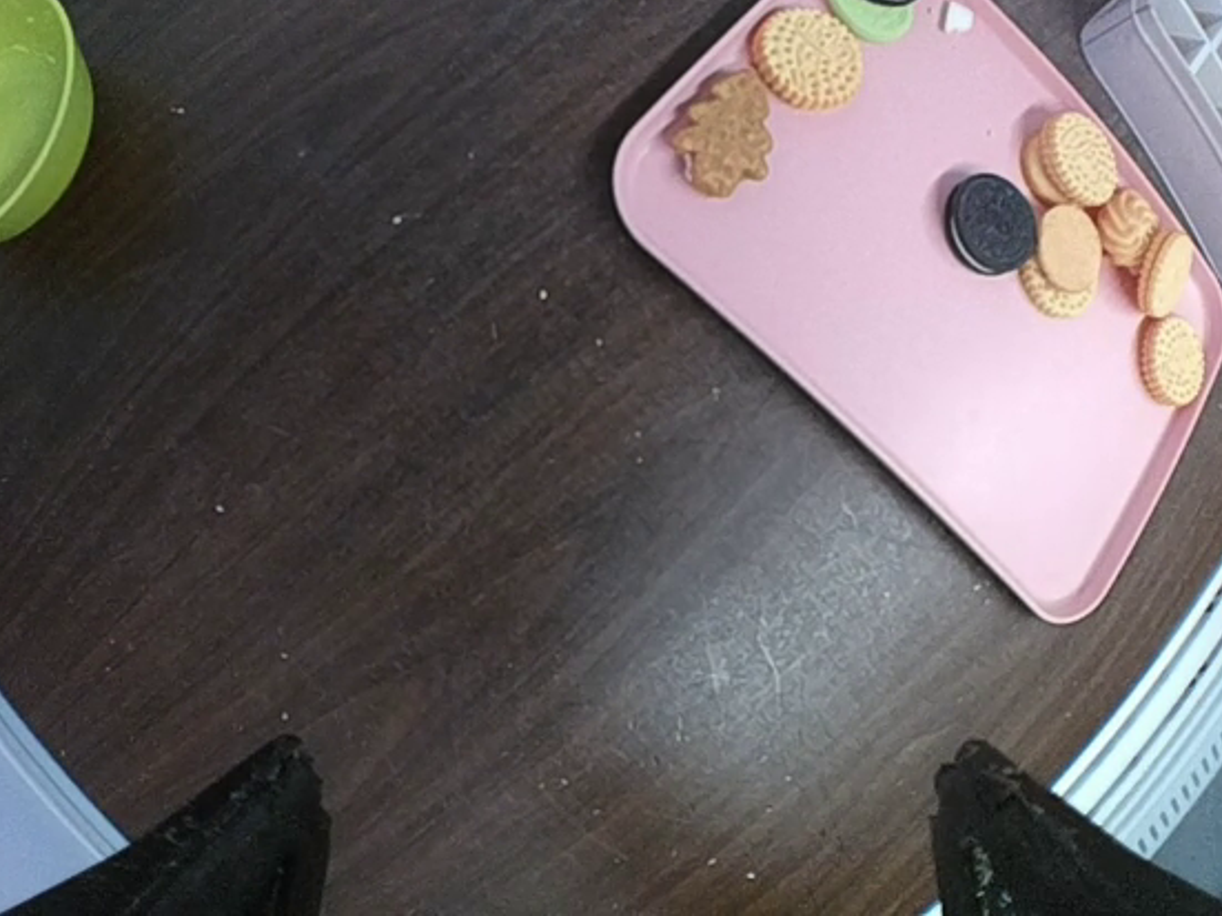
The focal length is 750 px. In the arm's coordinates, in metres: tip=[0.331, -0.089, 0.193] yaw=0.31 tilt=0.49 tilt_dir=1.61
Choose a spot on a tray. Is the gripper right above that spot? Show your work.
Tray: pixel (1014, 418)
Going straight down, the gripper lands at: (559, 569)
Offset right in the picture ~ 0.205 m
Offset up in the picture ~ 0.058 m
Picture right, in the arm's axes = (cos(yaw), sin(yaw)) = (cos(0.31), sin(0.31)) = (0.952, 0.305)
Picture up, in the arm's axes = (-sin(yaw), cos(yaw)) = (-0.305, 0.952)
Move = offset right * picture right + offset up * picture up = 0.205 * (0.952, 0.305) + 0.058 * (-0.305, 0.952) = (0.177, 0.118) m
Target = tip + move = (0.331, -0.089) + (0.177, 0.118) = (0.508, 0.029) m
Length of the move = sqrt(0.177**2 + 0.118**2) = 0.213 m
Lined up (within 0.02 m)? 0.213 >= 0.02, so no
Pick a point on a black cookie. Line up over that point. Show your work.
Black cookie: pixel (990, 216)
Going straight down, the gripper lands at: (559, 569)
Offset right in the picture ~ 0.186 m
Offset up in the picture ~ 0.147 m
Picture right, in the arm's axes = (cos(yaw), sin(yaw)) = (cos(0.31), sin(0.31)) = (0.952, 0.305)
Picture up, in the arm's axes = (-sin(yaw), cos(yaw)) = (-0.305, 0.952)
Move = offset right * picture right + offset up * picture up = 0.186 * (0.952, 0.305) + 0.147 * (-0.305, 0.952) = (0.132, 0.197) m
Target = tip + move = (0.331, -0.089) + (0.132, 0.197) = (0.463, 0.108) m
Length of the move = sqrt(0.132**2 + 0.197**2) = 0.237 m
Already lined up (within 0.02 m)? 0.237 >= 0.02, so no
